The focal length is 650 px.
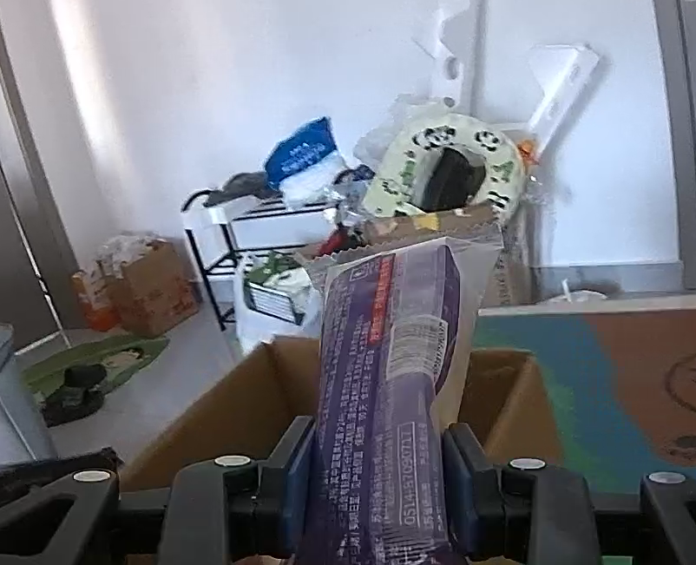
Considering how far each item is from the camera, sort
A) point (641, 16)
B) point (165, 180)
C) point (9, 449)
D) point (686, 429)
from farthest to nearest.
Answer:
1. point (165, 180)
2. point (641, 16)
3. point (9, 449)
4. point (686, 429)

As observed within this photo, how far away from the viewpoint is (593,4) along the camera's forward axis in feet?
5.28

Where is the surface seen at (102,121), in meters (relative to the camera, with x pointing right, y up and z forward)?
(-1.029, 0.670, 2.532)

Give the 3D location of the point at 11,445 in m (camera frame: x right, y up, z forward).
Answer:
(-0.440, -0.211, 0.749)

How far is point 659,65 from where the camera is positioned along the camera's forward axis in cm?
160.9

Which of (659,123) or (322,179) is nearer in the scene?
(659,123)

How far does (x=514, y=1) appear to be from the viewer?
66.89 inches

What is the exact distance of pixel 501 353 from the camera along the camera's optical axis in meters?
0.29

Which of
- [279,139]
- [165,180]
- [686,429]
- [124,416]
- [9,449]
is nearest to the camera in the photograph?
[686,429]

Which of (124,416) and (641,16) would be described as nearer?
(641,16)

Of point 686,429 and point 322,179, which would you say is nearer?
point 686,429

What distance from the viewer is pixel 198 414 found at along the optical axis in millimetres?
317

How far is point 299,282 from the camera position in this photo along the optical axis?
73.53 inches

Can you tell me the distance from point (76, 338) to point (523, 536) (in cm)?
299.1

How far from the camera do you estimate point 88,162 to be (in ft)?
8.79

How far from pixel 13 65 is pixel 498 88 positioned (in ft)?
6.53

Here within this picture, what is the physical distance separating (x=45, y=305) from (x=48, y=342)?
6.90 inches

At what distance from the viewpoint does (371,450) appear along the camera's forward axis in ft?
0.40

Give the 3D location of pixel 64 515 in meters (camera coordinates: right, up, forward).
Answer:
(-0.041, -0.033, 0.083)

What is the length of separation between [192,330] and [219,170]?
2.086ft

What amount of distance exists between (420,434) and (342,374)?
2.7cm

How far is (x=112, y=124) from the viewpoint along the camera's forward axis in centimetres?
252.2

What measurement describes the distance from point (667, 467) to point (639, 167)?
165.0 centimetres
